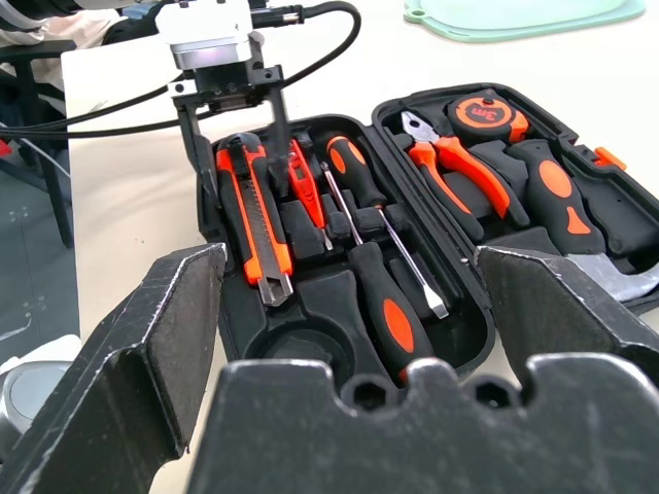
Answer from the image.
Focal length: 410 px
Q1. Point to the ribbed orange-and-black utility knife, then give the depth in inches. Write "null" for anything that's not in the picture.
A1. <252, 222>, 10.7 in

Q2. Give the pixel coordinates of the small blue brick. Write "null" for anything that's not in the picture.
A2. null

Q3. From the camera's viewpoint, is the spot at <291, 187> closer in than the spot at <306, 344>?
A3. nope

